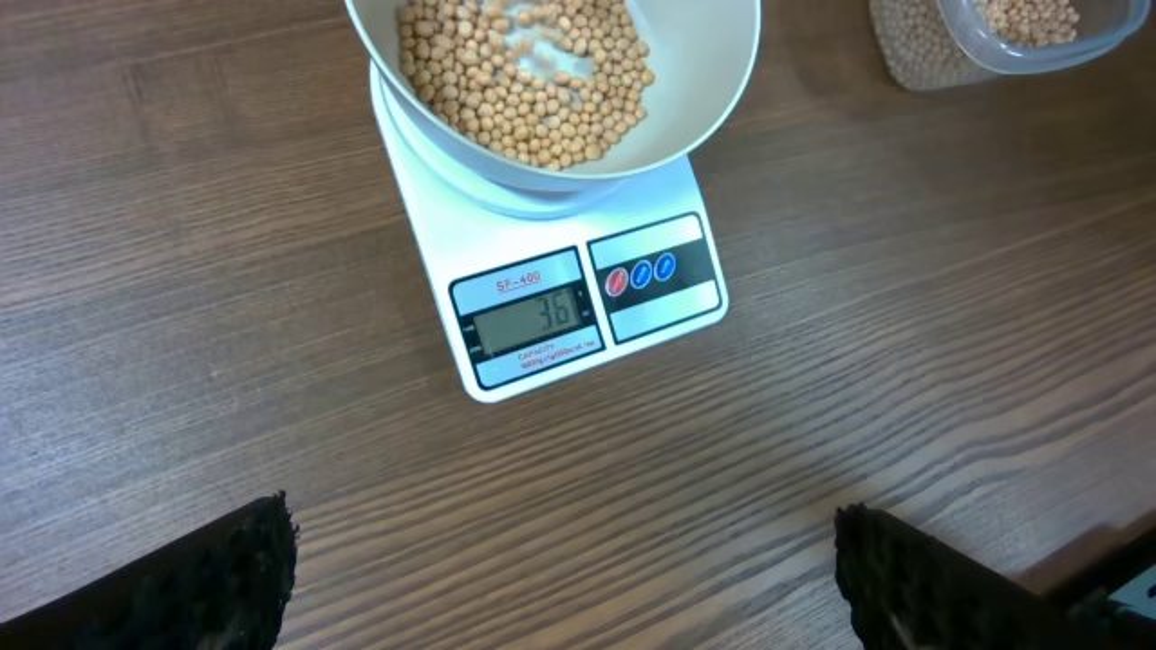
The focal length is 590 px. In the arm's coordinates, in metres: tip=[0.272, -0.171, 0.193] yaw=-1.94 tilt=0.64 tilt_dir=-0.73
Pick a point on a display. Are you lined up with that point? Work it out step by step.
Display: pixel (528, 322)
Going straight down, the gripper lands at: (470, 447)
Gap right in the picture ≈ 0.024 m
Gap up in the picture ≈ 0.062 m
Picture right, in the arm's axes = (cos(yaw), sin(yaw)) = (cos(-1.94), sin(-1.94)) = (-0.361, -0.933)
Picture up, in the arm's axes = (-sin(yaw), cos(yaw)) = (0.933, -0.361)
Move = gap right * picture right + gap up * picture up = 0.024 * (-0.361, -0.933) + 0.062 * (0.933, -0.361) = (0.049, -0.045) m
New position = tip + move = (0.272, -0.171) + (0.049, -0.045) = (0.321, -0.216) m
Distance to move = sqrt(0.049^2 + (-0.045)^2) = 0.067 m
Lined up (within 0.02 m)? 0.067 >= 0.02, so no
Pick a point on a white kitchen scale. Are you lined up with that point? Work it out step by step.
White kitchen scale: pixel (575, 277)
Going straight down, the gripper lands at: (470, 447)
Gap right in the picture ≈ 0.048 m
Gap up in the picture ≈ 0.085 m
Picture right, in the arm's axes = (cos(yaw), sin(yaw)) = (cos(-1.94), sin(-1.94)) = (-0.361, -0.933)
Picture up, in the arm's axes = (-sin(yaw), cos(yaw)) = (0.933, -0.361)
Move = gap right * picture right + gap up * picture up = 0.048 * (-0.361, -0.933) + 0.085 * (0.933, -0.361) = (0.062, -0.075) m
New position = tip + move = (0.272, -0.171) + (0.062, -0.075) = (0.334, -0.246) m
Distance to move = sqrt(0.062^2 + (-0.075)^2) = 0.097 m
Lined up (within 0.02 m)? 0.097 >= 0.02, so no
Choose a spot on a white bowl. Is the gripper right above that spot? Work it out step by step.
White bowl: pixel (699, 33)
Going straight down, the gripper lands at: (470, 447)
Gap right in the picture ≈ 0.093 m
Gap up in the picture ≈ 0.192 m
Picture right, in the arm's axes = (cos(yaw), sin(yaw)) = (cos(-1.94), sin(-1.94)) = (-0.361, -0.933)
Picture up, in the arm's axes = (-sin(yaw), cos(yaw)) = (0.933, -0.361)
Move = gap right * picture right + gap up * picture up = 0.093 * (-0.361, -0.933) + 0.192 * (0.933, -0.361) = (0.146, -0.156) m
New position = tip + move = (0.272, -0.171) + (0.146, -0.156) = (0.418, -0.327) m
Distance to move = sqrt(0.146^2 + (-0.156)^2) = 0.214 m
Lined up (within 0.02 m)? 0.214 >= 0.02, so no
